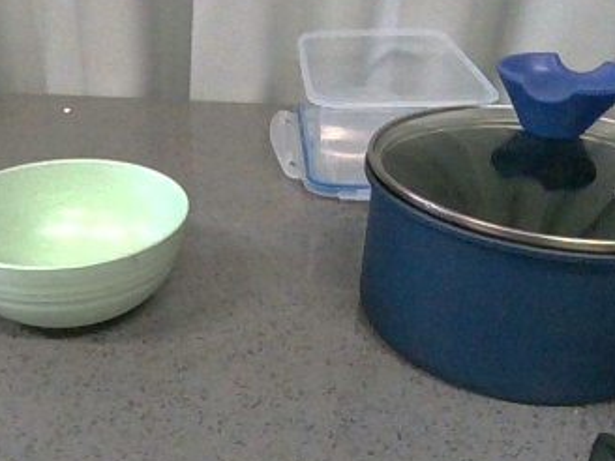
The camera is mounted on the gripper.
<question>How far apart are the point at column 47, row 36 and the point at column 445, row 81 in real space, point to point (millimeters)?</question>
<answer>About 379 millimetres</answer>
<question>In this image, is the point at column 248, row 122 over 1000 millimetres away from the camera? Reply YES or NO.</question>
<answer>NO</answer>
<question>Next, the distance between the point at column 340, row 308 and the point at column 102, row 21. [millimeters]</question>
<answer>About 438 millimetres</answer>
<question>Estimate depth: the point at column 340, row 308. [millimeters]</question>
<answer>About 413 millimetres</answer>
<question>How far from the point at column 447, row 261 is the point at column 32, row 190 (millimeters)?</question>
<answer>About 243 millimetres</answer>
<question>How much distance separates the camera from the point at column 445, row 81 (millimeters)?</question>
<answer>About 689 millimetres</answer>
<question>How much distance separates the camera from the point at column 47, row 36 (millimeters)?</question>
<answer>About 720 millimetres</answer>
